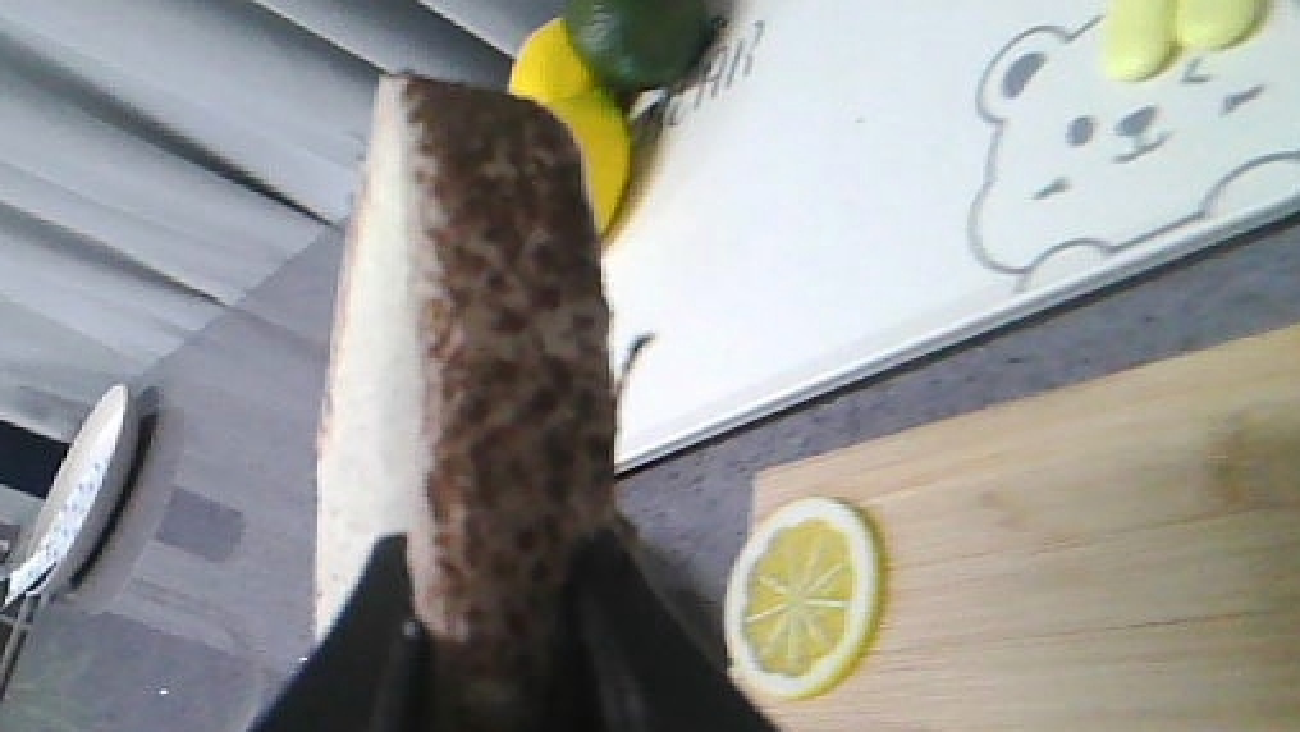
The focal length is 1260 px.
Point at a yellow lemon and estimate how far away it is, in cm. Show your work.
Location: (807, 577)
Endpoints: (803, 500), (803, 697)
Size in pixels = 697 - 500 = 197 px
True size: about 5.8 cm
Distance = focal length * true size / size in pixels = 1260 * 5.8 / 197 = 37.1 cm
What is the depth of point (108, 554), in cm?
116.2
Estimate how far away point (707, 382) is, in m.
0.483
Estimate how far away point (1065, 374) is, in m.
0.349
